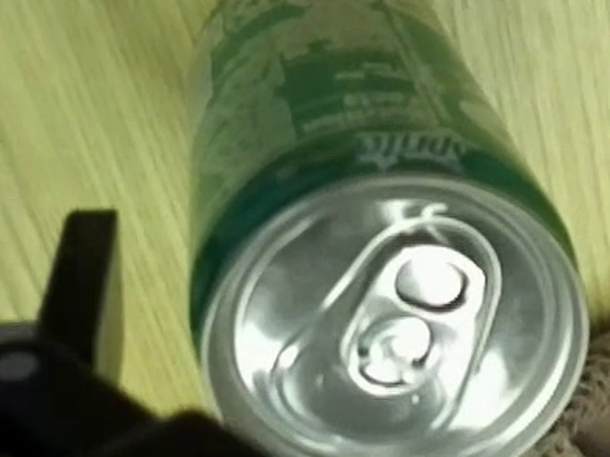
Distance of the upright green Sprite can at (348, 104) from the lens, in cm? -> 16.5 centimetres.
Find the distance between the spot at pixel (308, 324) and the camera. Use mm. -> 156 millimetres.
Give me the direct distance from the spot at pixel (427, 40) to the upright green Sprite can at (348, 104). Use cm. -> 3.7 centimetres.
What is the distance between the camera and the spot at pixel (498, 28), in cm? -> 25.0 centimetres.
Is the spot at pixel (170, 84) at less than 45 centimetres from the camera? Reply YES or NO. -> YES.
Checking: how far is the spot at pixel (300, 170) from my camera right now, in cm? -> 15.4 centimetres.
